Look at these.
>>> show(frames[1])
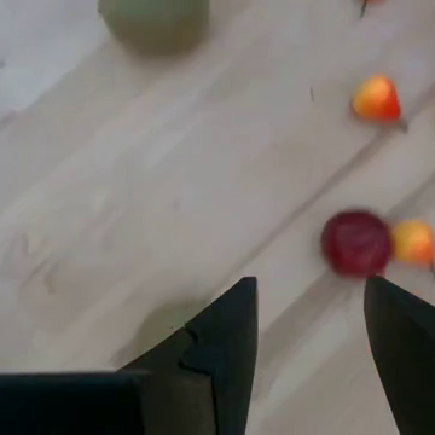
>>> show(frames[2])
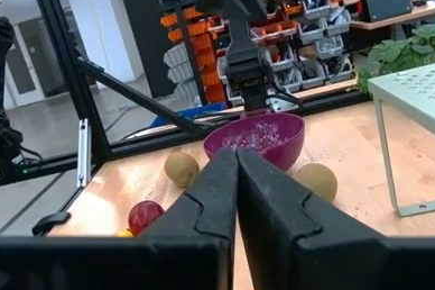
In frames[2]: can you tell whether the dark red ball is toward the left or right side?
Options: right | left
left
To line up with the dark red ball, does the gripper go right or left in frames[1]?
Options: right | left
right
